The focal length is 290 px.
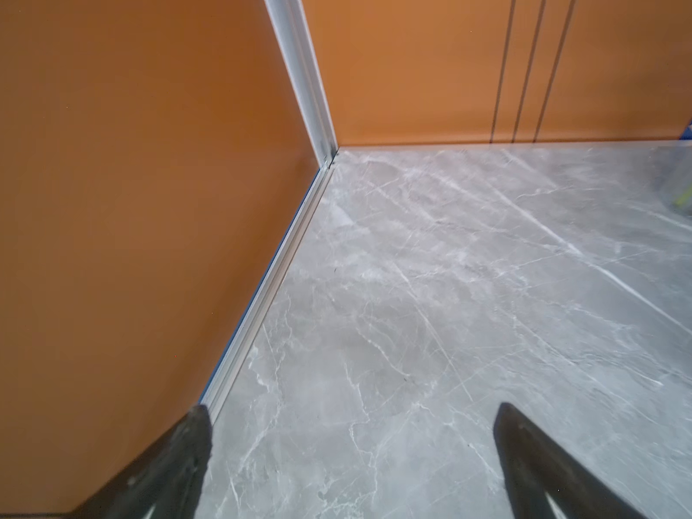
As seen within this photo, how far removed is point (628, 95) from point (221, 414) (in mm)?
714

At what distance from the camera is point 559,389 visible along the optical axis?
28.3 centimetres

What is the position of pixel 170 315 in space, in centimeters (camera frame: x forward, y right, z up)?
(36.4, -21.4, -6.4)

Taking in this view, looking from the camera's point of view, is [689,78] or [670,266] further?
[689,78]

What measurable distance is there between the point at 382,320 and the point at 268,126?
0.35 m

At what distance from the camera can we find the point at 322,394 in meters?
0.34

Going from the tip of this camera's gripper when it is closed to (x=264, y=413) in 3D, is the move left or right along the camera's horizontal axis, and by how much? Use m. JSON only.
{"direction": "left", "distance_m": 0.094}

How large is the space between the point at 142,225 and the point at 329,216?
0.27m

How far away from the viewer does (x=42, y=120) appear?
238 millimetres

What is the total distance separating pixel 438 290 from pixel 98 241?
14.62 inches

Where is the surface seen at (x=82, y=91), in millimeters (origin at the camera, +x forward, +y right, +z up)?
(258, -230, 138)

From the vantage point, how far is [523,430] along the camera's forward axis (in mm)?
82

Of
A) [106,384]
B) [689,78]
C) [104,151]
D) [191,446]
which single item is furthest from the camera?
[689,78]

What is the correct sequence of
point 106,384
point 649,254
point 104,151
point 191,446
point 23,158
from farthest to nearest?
point 649,254 > point 106,384 > point 104,151 > point 23,158 > point 191,446

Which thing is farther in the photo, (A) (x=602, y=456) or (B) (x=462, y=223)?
(B) (x=462, y=223)

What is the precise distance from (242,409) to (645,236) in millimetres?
528

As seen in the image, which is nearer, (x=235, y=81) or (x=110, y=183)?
(x=110, y=183)

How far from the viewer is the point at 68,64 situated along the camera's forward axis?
0.25 m

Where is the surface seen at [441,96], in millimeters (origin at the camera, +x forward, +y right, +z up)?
(514, 174, 275)

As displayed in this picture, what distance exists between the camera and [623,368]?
0.917 ft

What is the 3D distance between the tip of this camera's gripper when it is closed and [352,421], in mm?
244

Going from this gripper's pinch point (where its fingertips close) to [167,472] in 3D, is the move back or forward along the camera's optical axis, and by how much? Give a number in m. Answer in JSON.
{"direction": "back", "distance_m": 0.024}

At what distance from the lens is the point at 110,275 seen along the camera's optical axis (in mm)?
298

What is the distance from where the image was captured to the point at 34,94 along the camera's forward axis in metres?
0.23

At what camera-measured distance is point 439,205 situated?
1.504ft

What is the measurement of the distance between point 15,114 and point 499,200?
0.53 m

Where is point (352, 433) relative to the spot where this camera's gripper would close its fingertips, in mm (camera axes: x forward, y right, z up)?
(211, 5, -120)
